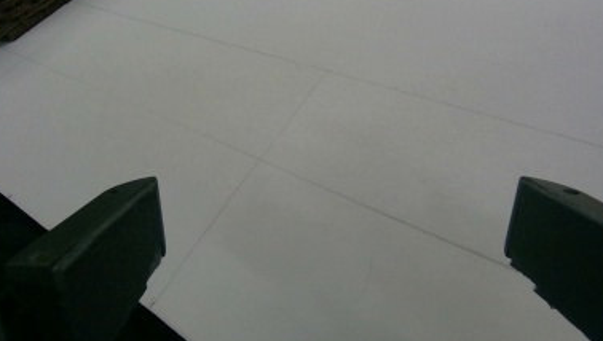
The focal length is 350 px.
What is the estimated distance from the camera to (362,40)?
0.937 feet

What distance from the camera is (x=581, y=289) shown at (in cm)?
7.0

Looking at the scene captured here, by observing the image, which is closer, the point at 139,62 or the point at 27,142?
the point at 27,142

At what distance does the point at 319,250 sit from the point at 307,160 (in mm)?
63

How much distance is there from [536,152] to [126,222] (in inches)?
8.82

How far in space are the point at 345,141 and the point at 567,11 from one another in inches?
8.19

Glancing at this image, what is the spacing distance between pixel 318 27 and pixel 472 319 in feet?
0.822

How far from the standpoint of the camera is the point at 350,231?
0.641 feet

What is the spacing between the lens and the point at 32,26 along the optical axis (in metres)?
0.385

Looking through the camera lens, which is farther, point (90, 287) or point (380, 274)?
point (380, 274)

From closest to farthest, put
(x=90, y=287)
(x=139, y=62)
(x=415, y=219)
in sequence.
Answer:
1. (x=90, y=287)
2. (x=415, y=219)
3. (x=139, y=62)

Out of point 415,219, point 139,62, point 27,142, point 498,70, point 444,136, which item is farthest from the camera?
point 139,62

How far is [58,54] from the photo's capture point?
0.347m

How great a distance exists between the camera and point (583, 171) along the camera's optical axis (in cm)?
19.6

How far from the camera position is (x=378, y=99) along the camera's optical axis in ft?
0.812

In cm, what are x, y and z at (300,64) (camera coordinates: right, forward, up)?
(-0.1, 28.1, 8.6)

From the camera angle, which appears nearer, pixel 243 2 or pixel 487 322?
pixel 487 322

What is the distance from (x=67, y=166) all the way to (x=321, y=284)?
21.0 centimetres

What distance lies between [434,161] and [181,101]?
0.647ft

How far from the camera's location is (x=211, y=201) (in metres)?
0.221

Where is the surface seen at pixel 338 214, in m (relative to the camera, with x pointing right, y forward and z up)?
(0.022, 0.202, -0.025)

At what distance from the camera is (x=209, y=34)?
0.325m

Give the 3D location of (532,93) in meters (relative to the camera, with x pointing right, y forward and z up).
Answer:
(0.155, 0.231, 0.052)
